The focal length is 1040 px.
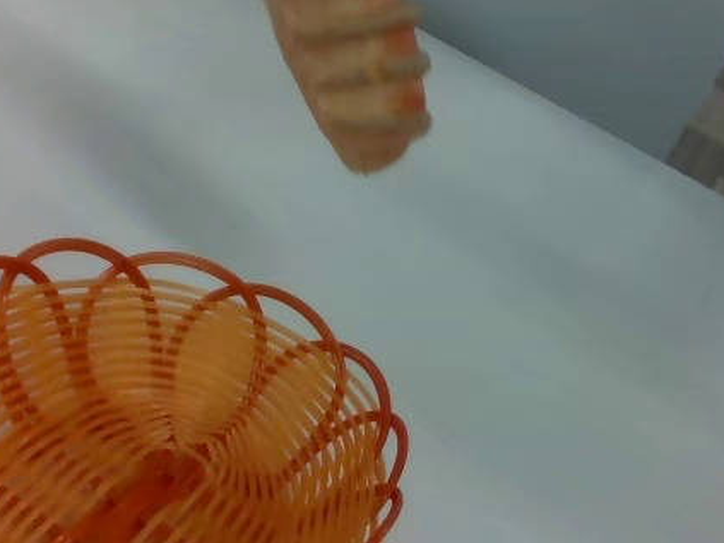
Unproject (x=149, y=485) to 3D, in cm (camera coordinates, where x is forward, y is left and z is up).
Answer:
(29.7, 6.1, -6.2)

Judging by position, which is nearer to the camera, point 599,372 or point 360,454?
point 360,454

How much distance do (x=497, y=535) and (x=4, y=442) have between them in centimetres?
16.0

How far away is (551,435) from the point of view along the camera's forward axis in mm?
407

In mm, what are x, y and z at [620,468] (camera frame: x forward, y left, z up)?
(407, -101, -77)

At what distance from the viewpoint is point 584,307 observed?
512 millimetres

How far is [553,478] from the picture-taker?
1.260 ft

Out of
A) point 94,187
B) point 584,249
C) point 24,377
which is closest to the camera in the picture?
point 24,377

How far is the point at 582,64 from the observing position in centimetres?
79.9

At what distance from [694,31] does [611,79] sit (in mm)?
65

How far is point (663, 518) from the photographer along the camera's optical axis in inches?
15.36

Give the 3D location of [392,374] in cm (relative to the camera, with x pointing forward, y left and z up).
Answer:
(39.8, -1.2, -3.9)

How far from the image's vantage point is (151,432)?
310 mm

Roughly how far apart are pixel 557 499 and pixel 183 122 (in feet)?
0.849

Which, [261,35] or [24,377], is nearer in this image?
[24,377]

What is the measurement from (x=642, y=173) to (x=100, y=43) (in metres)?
0.373

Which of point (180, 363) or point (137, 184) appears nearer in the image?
point (180, 363)

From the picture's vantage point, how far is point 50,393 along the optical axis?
0.299 m

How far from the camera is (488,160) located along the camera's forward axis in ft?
2.060

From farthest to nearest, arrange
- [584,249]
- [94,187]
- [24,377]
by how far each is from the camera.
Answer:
[584,249] → [94,187] → [24,377]

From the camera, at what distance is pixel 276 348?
33.5cm

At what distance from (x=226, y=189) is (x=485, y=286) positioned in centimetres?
12.8

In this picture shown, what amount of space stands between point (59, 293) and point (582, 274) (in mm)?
317
